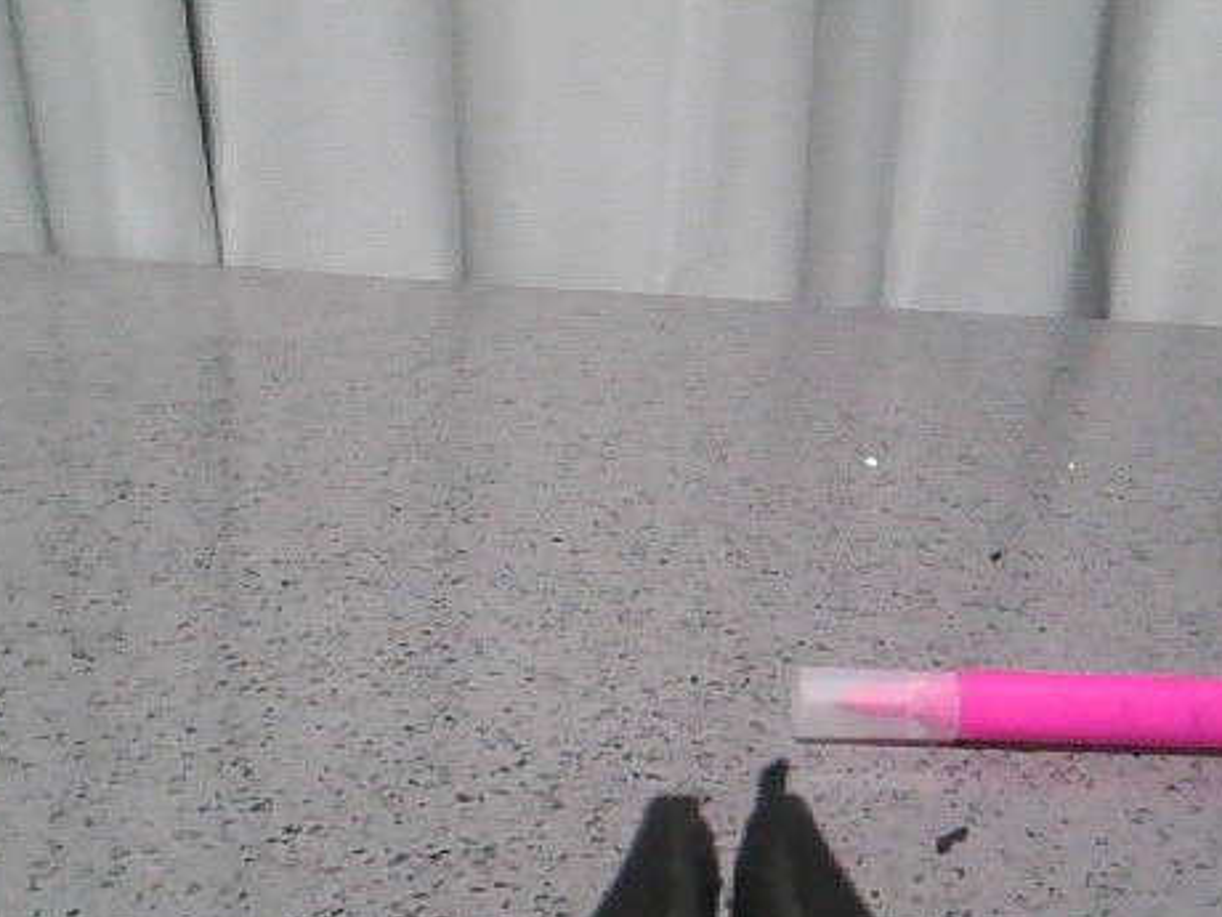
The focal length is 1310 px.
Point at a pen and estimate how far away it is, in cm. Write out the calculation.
Pixel: (1090, 713)
Edges: (1085, 748), (1087, 673)
Size in pixels = √((1087 − 1085)² + (748 − 673)²) = 75 px
Real size ≈ 1.6 cm
Distance = focal length × real size ÷ size in pixels = 1310 × 1.6 ÷ 75 = 27.9 cm
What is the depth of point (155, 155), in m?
0.569
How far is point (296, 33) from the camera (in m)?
0.551
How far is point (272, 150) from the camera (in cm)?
57.2
